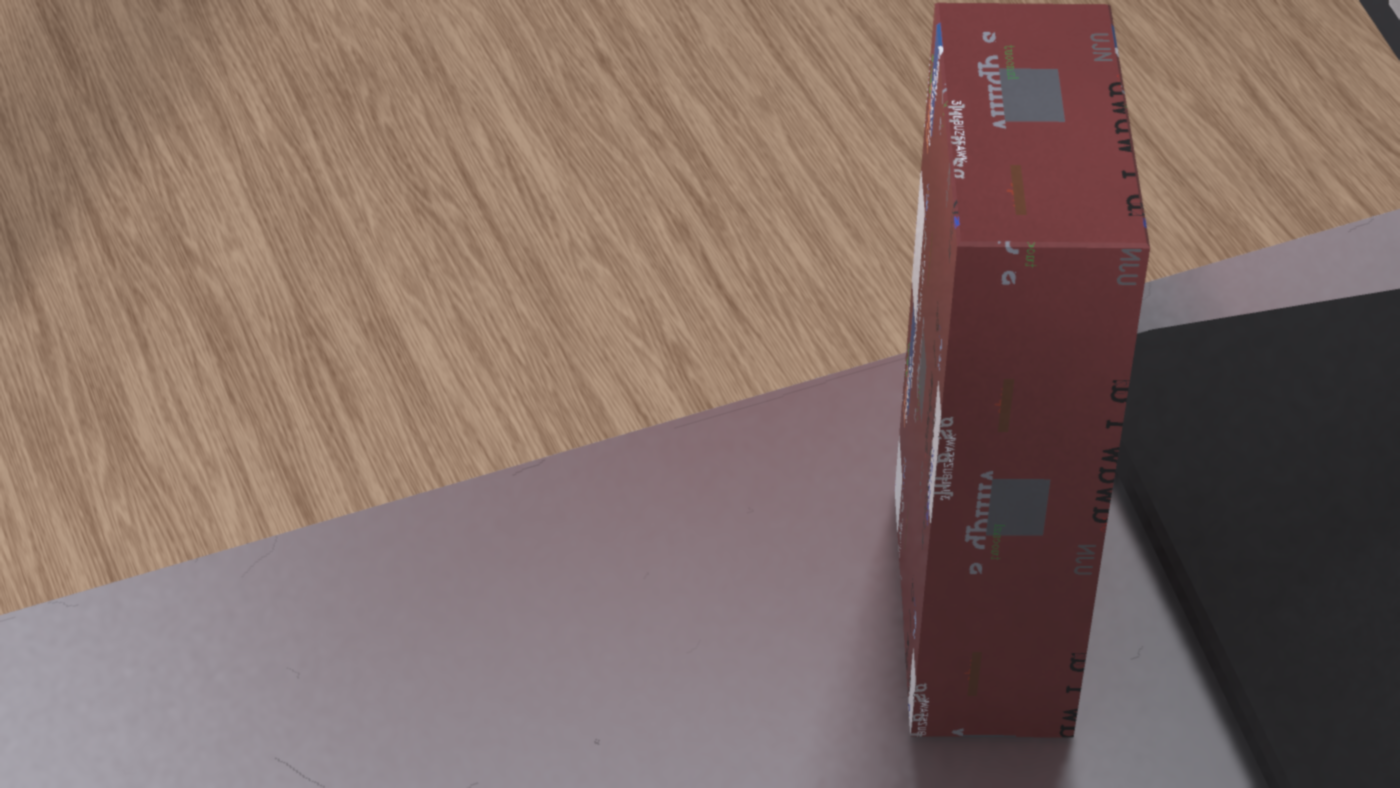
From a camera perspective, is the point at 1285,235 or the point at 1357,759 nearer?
the point at 1357,759

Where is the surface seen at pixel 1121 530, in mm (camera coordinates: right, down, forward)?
(113, 36, 785)

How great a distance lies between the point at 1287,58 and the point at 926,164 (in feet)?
4.687

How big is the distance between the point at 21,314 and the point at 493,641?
3.869ft

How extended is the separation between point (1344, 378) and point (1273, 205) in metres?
1.166

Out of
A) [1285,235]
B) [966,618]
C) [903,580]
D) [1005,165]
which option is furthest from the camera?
[1285,235]

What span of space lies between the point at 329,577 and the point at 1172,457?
0.227 meters

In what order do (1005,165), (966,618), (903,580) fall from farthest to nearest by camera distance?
(903,580) > (966,618) > (1005,165)

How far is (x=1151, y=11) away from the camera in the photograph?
6.913 feet

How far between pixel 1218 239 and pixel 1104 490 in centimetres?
128.9

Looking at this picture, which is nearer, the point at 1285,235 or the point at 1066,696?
the point at 1066,696

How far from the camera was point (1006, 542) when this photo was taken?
0.683 metres

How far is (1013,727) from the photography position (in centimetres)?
73.0

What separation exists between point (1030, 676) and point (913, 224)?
4.054 ft

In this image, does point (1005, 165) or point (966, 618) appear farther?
point (966, 618)

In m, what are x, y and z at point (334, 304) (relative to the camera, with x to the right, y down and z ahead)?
(-0.233, -0.057, 1.876)

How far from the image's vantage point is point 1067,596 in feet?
2.284

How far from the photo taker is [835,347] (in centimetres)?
185.2

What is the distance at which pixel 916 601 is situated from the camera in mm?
717

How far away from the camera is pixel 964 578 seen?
69.2cm

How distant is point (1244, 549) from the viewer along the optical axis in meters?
0.767

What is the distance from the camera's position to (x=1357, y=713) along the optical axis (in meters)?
0.728

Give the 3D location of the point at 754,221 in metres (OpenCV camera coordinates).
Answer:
(0.036, -0.114, 1.938)
